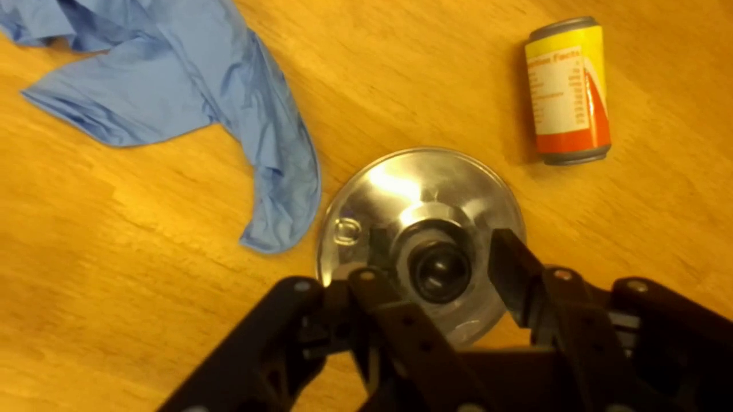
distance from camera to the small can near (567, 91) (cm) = 16.4
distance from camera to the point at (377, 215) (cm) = 17.1
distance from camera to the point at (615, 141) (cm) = 20.1
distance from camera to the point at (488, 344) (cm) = 20.5
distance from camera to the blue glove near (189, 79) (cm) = 15.7
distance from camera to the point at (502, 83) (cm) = 18.6
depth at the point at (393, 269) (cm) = 16.4
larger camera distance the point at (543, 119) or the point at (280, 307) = point at (543, 119)
